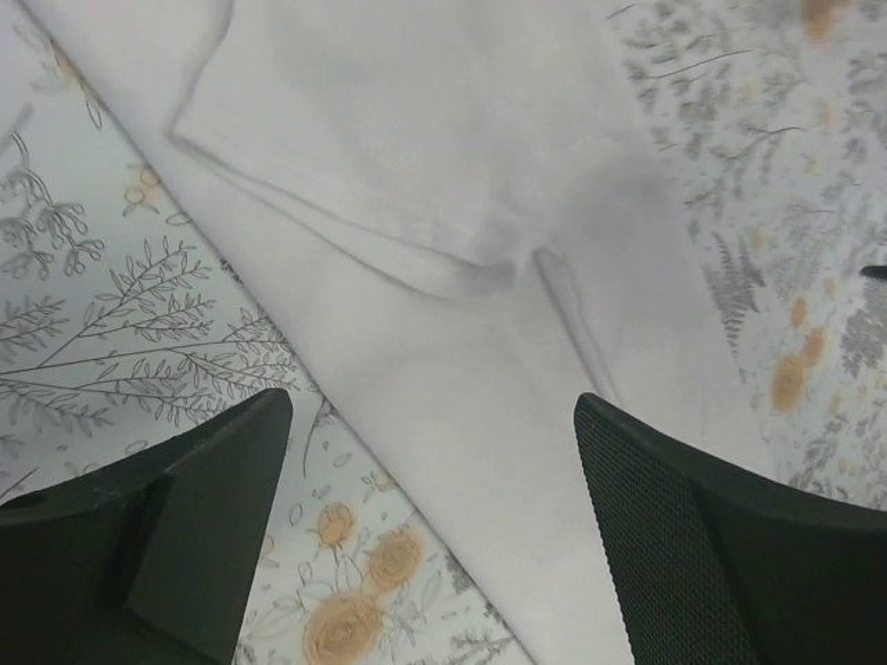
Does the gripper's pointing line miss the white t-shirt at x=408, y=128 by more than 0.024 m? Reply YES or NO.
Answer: NO.
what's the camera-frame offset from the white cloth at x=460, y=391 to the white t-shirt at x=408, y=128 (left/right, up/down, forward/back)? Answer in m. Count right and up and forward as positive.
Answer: (-0.025, +0.121, -0.030)
